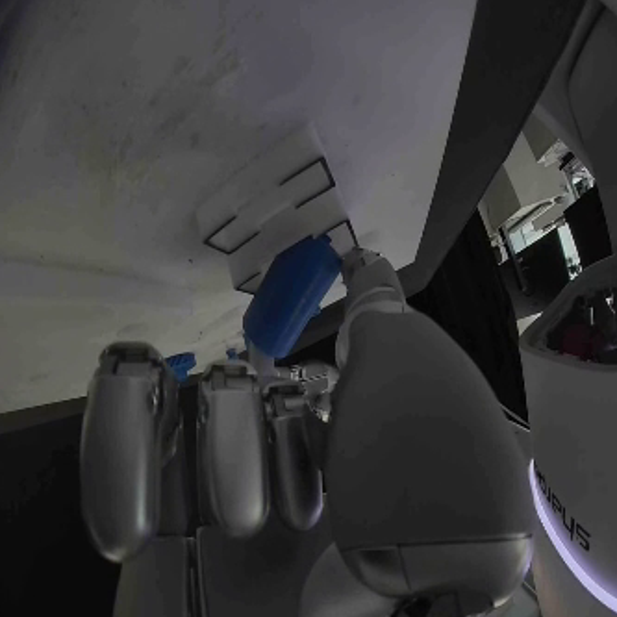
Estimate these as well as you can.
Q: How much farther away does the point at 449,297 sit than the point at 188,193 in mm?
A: 1074
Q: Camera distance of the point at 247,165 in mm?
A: 90
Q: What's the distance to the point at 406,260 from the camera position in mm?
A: 305
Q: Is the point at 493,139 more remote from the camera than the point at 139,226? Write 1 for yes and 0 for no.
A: 1
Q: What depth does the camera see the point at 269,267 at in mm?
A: 126
